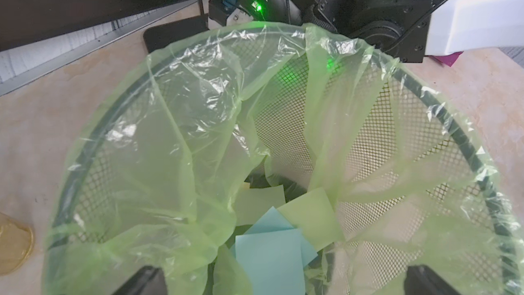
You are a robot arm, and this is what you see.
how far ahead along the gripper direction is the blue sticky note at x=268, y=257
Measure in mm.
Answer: 128 millimeters.
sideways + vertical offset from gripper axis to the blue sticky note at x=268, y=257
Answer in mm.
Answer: 5 millimeters left, 167 millimeters down.
